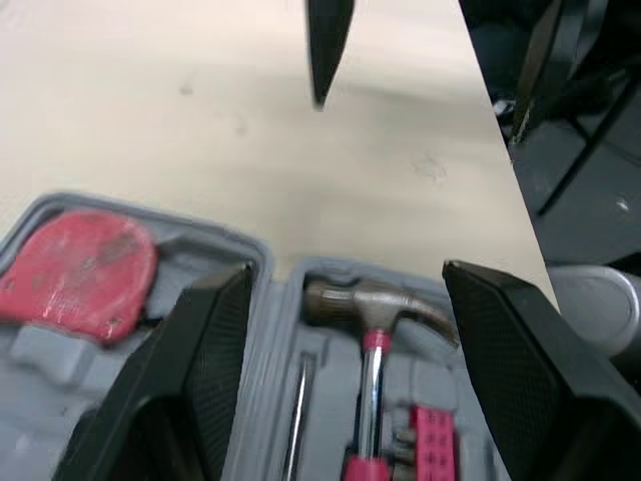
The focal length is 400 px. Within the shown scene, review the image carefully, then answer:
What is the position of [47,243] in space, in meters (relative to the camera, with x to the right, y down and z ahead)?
(-0.128, 0.001, 0.186)

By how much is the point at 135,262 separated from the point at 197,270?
0.030m

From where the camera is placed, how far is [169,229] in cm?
19.8

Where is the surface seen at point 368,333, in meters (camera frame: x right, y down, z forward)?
(0.023, 0.042, 0.183)

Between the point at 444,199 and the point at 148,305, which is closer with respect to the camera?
the point at 148,305

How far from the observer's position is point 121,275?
0.181 metres

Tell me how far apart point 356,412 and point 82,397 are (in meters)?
0.114

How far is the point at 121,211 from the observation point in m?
0.204

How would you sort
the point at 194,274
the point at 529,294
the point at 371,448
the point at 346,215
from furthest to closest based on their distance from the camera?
the point at 346,215 → the point at 194,274 → the point at 371,448 → the point at 529,294

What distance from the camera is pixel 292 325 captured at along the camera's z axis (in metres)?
0.181

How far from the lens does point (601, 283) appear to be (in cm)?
32.4

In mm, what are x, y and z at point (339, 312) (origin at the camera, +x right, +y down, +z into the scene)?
(10, 33, 188)

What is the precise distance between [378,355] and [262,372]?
52 millimetres

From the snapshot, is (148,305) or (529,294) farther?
(148,305)

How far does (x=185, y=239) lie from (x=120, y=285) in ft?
0.119

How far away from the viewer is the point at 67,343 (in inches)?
6.48

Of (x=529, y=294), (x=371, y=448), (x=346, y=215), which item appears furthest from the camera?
(x=346, y=215)

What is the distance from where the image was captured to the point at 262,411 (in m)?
0.159

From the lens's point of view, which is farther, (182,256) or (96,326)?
(182,256)

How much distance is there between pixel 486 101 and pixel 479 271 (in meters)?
0.268

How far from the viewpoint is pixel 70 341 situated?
165 mm

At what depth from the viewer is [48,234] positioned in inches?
7.40

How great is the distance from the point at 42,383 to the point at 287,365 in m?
0.103
